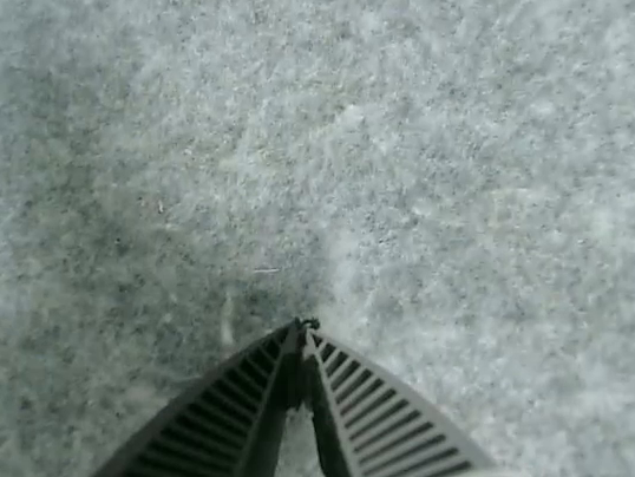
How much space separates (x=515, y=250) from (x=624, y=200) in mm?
29

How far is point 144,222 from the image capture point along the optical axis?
0.142 m

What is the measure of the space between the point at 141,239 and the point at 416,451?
9.1cm

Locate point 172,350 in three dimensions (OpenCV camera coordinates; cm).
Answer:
(-3.7, 2.8, 13.6)

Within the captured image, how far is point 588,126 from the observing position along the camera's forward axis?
0.131 meters

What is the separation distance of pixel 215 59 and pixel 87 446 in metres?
0.105

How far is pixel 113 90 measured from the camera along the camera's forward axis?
0.486 feet

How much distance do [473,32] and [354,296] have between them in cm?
7.5

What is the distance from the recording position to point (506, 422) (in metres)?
0.123

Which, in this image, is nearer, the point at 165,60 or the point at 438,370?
the point at 438,370

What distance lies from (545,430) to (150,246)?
0.107m

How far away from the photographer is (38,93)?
0.151 m

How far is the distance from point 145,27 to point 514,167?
0.105 metres

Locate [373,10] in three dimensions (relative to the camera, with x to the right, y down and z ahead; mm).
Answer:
(15, -60, 142)

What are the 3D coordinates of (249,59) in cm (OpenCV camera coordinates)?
(-1.8, -4.8, 14.4)

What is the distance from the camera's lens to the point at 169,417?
91 millimetres

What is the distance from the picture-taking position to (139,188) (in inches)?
5.63

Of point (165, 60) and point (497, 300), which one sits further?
point (165, 60)

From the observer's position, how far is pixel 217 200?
0.459 feet

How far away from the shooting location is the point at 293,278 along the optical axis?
135 mm

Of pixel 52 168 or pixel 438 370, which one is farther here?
pixel 52 168
